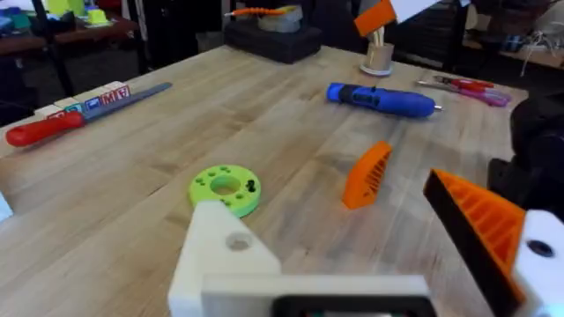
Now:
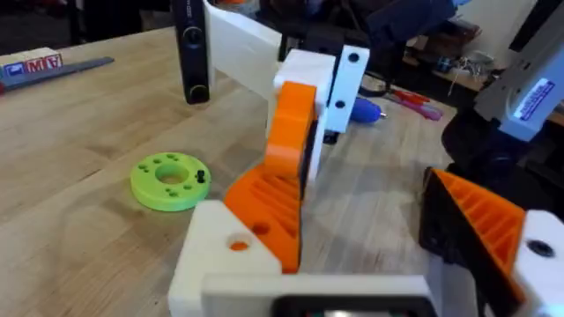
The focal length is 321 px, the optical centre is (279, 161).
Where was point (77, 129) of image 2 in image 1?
[144, 150]
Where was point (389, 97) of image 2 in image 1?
[446, 87]
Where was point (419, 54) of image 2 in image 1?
[481, 35]
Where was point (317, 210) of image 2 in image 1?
[369, 211]
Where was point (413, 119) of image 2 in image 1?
[475, 108]
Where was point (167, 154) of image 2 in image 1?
[221, 167]
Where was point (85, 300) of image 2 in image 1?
[155, 303]
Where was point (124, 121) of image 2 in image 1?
[182, 140]
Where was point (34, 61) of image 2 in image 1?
[107, 94]
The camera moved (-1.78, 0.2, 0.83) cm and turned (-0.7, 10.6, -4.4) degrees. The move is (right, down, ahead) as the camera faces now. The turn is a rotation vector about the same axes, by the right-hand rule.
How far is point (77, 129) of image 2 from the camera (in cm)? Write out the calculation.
In image 1: (144, 150)
Lens distortion: small
Corrected for the turn = (144, 150) rotated by (0.7, -10.6, 4.4) degrees = (69, 131)
Parallax in x = 69 - 77 = -8 px, too small to triangulate
Estimated depth ≈ 43.8 cm
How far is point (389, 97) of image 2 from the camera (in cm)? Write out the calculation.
In image 1: (446, 87)
Lens distortion: small
Corrected for the turn = (446, 87) rotated by (0.7, -10.6, 4.4) degrees = (382, 98)
Parallax in x = 382 - 389 = -7 px, too small to triangulate
Estimated depth ≈ 81.1 cm
